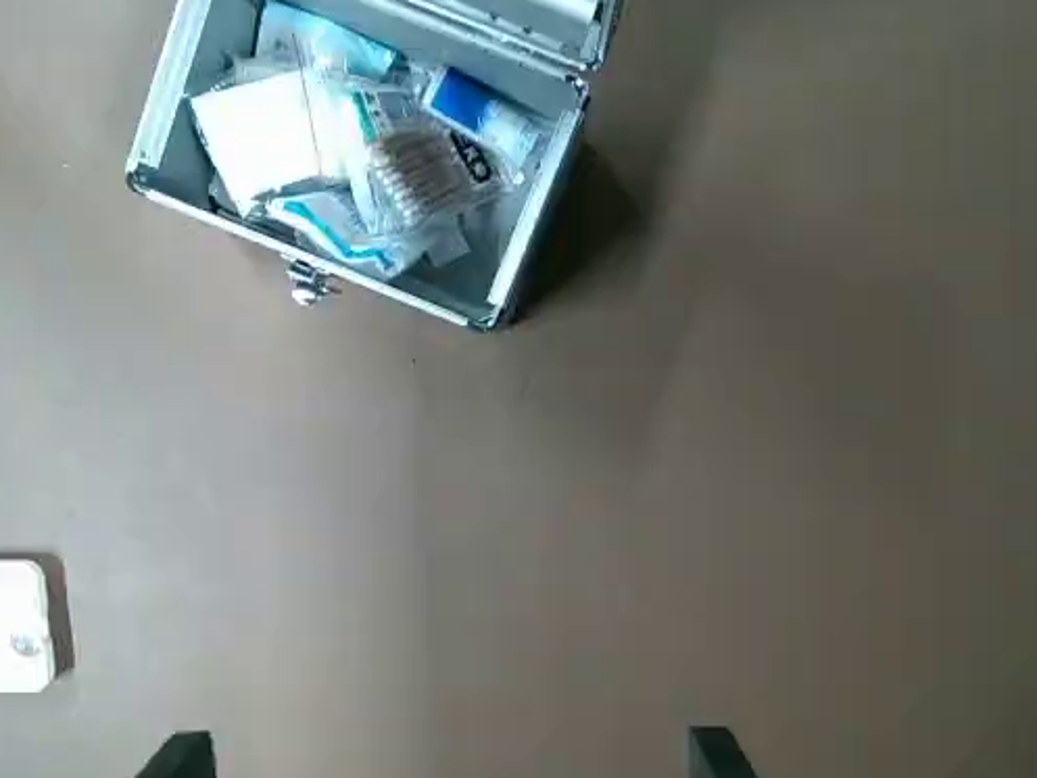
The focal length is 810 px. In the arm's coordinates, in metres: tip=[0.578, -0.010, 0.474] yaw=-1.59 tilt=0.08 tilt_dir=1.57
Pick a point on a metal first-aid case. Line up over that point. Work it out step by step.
Metal first-aid case: at (522, 21)
Spot straight below the gripper: (542, 453)
Gap right in the picture ≈ -0.007 m
Gap up in the picture ≈ 0.264 m
Picture right, in the arm's axes = (cos(yaw), sin(yaw)) = (cos(-1.59), sin(-1.59)) = (-0.019, -1.000)
Picture up, in the arm's axes = (-sin(yaw), cos(yaw)) = (1.000, -0.019)
Move = gap right × picture right + gap up × picture up = -0.007 × (-0.019, -1.000) + 0.264 × (1.000, -0.019) = (0.264, 0.002) m
New position = tip + move = (0.578, -0.010) + (0.264, 0.002) = (0.842, -0.008) m
Distance to move = √(0.264² + 0.002²) = 0.264 m
Lined up to begin with (within 0.02 m)? 0.264 ≥ 0.02, so no
